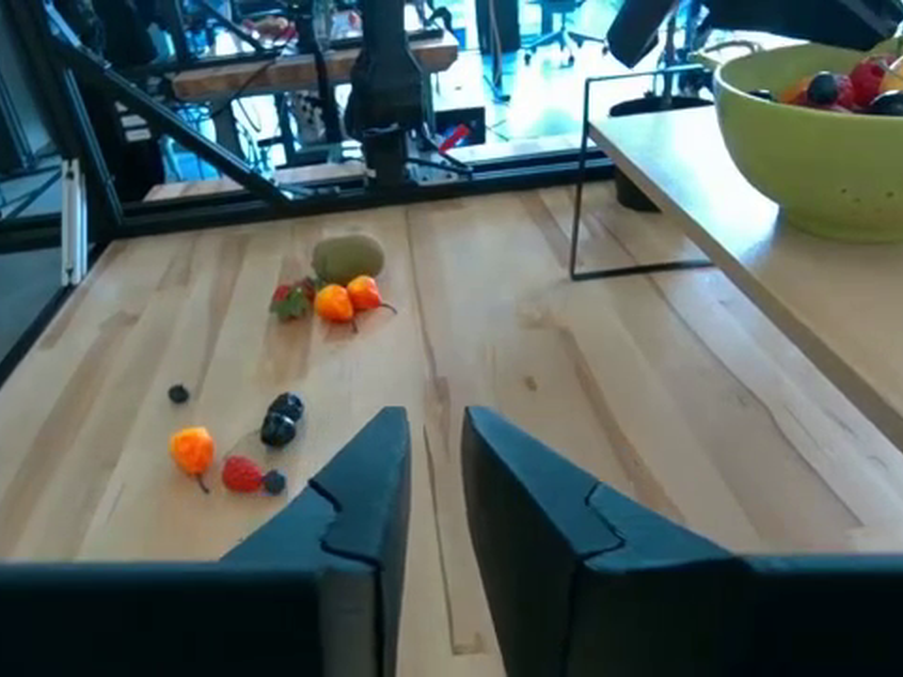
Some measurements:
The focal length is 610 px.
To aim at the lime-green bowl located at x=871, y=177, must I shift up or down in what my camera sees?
Up
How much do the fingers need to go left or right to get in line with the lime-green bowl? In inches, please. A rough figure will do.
7 inches to the right
